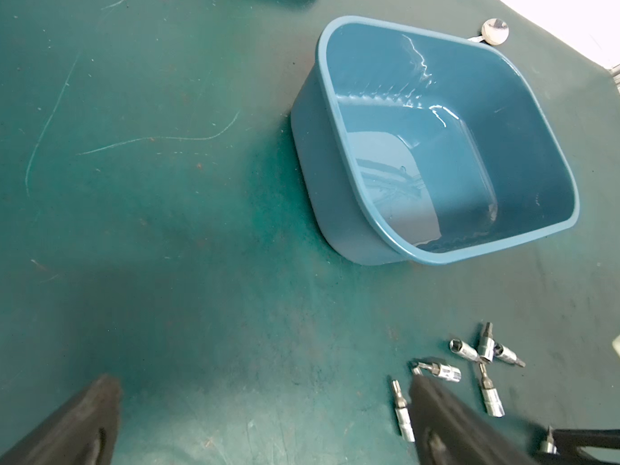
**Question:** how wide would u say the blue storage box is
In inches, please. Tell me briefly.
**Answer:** Looks like 6 inches.

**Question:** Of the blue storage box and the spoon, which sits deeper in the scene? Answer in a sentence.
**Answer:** The spoon is the more distant one.

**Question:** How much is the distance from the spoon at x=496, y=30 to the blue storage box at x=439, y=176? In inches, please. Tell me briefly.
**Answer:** Straight line: 11 inches.

